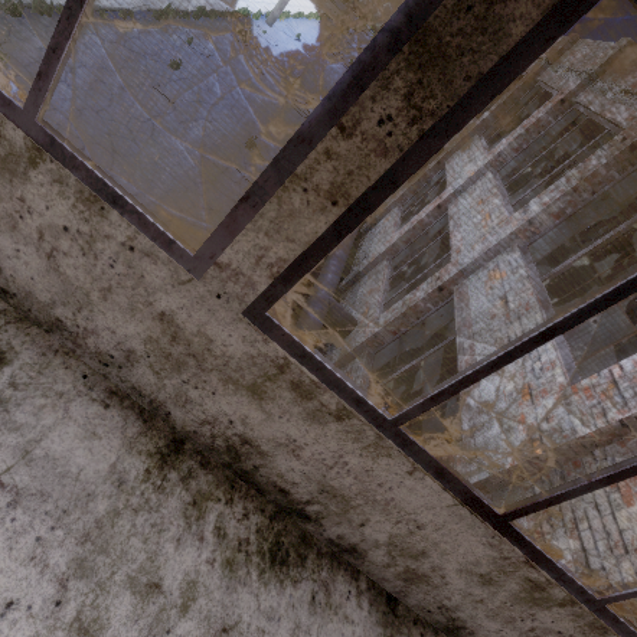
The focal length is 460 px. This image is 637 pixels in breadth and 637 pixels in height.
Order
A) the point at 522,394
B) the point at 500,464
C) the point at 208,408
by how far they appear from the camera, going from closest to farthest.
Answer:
1. the point at 208,408
2. the point at 500,464
3. the point at 522,394

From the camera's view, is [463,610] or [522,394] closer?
[463,610]

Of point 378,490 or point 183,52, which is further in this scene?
point 183,52

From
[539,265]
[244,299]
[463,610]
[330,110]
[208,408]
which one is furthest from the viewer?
[539,265]

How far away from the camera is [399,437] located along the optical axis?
6.50ft

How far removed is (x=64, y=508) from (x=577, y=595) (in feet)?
7.74

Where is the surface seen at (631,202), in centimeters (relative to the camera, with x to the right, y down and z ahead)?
(1614, -602, 2392)

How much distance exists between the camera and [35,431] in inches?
72.0

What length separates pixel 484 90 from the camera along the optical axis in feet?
4.02

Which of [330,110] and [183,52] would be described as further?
[183,52]

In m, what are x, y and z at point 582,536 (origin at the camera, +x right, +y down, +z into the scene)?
(2.02, 1.66, 3.62)

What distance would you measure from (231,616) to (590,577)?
9.10 ft

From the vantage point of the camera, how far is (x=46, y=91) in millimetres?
1466

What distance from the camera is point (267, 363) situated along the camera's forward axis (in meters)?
1.89

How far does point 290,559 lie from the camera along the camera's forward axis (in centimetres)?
230

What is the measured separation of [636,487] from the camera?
3556 millimetres

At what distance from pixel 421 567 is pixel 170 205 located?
10319mm

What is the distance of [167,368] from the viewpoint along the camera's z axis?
79.9 inches

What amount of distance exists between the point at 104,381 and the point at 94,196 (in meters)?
0.91

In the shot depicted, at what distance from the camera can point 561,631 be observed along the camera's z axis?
2448mm

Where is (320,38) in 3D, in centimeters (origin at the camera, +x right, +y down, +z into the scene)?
(14, -2200, 3543)

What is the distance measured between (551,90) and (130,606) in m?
14.7

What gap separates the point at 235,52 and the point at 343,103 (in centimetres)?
2248
